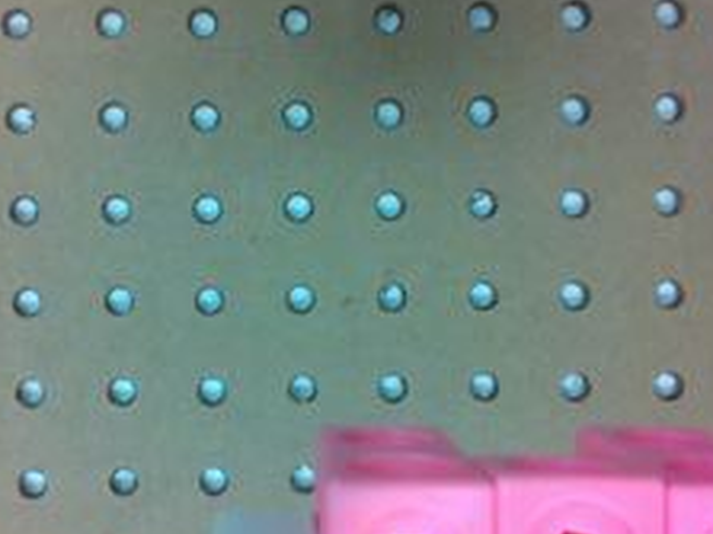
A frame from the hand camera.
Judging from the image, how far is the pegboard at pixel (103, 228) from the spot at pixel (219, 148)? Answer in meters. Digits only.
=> 0.039
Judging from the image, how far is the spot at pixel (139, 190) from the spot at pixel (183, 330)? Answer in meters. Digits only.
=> 0.041
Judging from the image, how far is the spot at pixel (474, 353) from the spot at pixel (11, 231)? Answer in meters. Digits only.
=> 0.132
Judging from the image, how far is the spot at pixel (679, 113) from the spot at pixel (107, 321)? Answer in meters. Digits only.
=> 0.167
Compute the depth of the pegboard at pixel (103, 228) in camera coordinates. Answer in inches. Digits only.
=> 10.5
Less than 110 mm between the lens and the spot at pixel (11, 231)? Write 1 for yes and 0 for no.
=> 0
